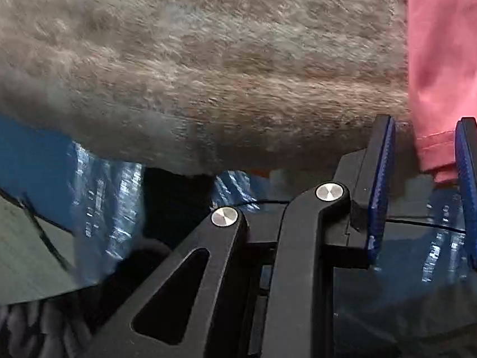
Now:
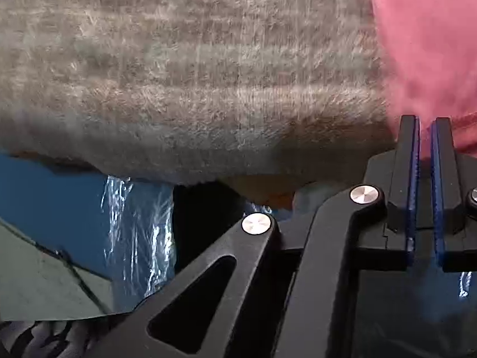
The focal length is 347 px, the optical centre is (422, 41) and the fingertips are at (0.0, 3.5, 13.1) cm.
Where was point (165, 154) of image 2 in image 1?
[173, 146]
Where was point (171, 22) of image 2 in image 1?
out of view
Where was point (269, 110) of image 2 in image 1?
[308, 108]
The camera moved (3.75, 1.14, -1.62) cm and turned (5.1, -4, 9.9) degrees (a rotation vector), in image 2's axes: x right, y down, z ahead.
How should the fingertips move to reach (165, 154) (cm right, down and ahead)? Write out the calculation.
In image 1: (173, 146)
Lens distortion: large, but it has little effect on this depth
Without the rotation = (173, 146) rotated by (-5.1, 4, -9.9) degrees = (224, 214)
Parallax in y = 214 - 154 = 60 px
Pixels from centre = 214 - 41 = 173 px
Depth = (focal length * move down - pixels from centre * move ahead) / parallax = (347 * 1.14 - 173 * (-1.62)) / 60 = (395.58 - (-280.26)) / 60 = 675.84 / 60 = 11.3 cm
Right of the camera ~ -11.1 cm
Down from the camera ~ 4.8 cm
Offset = (right, down, depth) - fingertips = (-11.1, 4.8, 11.3) - (0.0, 3.5, 13.1) = (-11.1, 1.3, -1.8) cm
Between the fingers? no
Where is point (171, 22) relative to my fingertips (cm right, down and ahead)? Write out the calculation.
In image 1: out of view, so can't triangulate
Depth ~ 13.2 cm
Right of the camera ~ -11.9 cm
Down from the camera ~ -0.9 cm
Offset = (right, down, depth) - fingertips = (-11.9, -0.9, 13.2) - (0.0, 3.5, 13.1) = (-11.9, -4.4, 0.1) cm
Between the fingers? no
